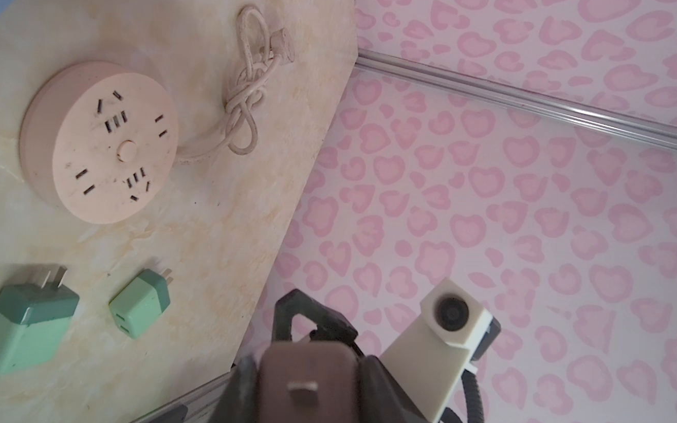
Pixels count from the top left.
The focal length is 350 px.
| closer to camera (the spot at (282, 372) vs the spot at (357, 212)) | The spot at (282, 372). |
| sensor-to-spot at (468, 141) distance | 0.785 m. |
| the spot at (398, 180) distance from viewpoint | 0.782 m. |
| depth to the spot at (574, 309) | 0.707 m. |
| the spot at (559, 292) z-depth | 0.715 m. |
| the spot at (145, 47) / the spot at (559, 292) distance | 0.779 m. |
